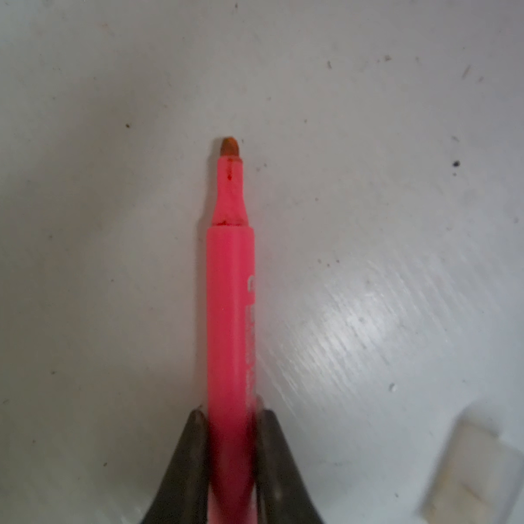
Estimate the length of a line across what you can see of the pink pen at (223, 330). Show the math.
Real size ≈ 1.3 cm
Opposite edges: (207, 330), (253, 330)
Size in pixels = 253 - 207 = 46 px
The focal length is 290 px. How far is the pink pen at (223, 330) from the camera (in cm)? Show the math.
Depth = focal length · real size / size in pixels = 290 · 1.3 / 46 = 8.2 cm
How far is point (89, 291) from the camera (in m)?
0.096
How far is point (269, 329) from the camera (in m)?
0.097
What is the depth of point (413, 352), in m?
0.096
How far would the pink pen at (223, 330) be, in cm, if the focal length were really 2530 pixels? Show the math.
Depth = focal length · real size / size in pixels = 2530 · 1.3 / 46 = 71.5 cm
